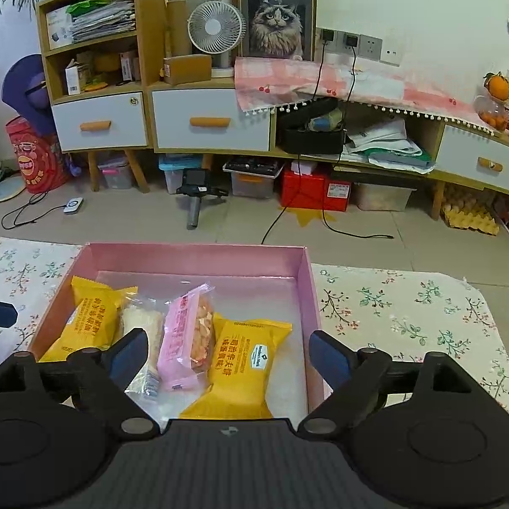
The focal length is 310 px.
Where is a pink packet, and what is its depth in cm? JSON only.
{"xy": [188, 341], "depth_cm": 24.2}
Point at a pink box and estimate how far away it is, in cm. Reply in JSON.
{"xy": [255, 280], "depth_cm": 34.5}
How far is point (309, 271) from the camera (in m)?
0.290
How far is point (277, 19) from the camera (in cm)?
81.2
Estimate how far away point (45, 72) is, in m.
0.791
